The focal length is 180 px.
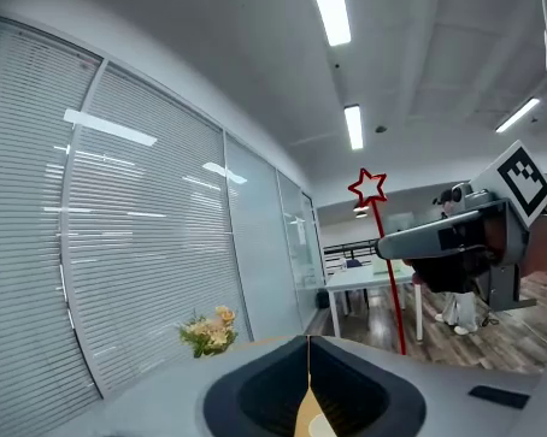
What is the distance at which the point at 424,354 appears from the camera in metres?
0.979

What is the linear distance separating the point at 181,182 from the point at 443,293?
12.245 feet

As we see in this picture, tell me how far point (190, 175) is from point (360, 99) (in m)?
3.006

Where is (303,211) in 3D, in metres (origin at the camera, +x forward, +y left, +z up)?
(3.427, -0.553, 0.144)

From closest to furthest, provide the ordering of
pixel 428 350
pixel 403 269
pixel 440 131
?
pixel 428 350 → pixel 403 269 → pixel 440 131

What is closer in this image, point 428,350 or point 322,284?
point 428,350

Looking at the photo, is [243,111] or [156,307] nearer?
[156,307]

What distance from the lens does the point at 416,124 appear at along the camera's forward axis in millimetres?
3088

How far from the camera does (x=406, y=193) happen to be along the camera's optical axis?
369.1 cm

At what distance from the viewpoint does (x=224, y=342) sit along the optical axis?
1.510ft

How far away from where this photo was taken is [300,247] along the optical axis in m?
2.833

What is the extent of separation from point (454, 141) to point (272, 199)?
455.1 cm

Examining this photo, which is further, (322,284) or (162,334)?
(322,284)

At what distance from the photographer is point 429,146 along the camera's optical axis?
3240 millimetres

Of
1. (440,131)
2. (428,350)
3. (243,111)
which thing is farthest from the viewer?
(440,131)

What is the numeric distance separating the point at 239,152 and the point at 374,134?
330.6 centimetres

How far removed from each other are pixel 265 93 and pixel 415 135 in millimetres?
3484

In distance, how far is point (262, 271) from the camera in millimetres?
1694

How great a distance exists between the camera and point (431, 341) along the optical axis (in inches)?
43.58

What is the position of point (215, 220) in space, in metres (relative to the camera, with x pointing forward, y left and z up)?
(1.343, 0.429, -0.012)

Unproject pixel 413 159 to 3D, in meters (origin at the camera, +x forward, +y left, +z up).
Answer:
(3.415, -3.144, 1.496)

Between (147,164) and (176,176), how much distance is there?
0.201 m

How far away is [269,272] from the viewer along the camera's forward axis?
5.935ft
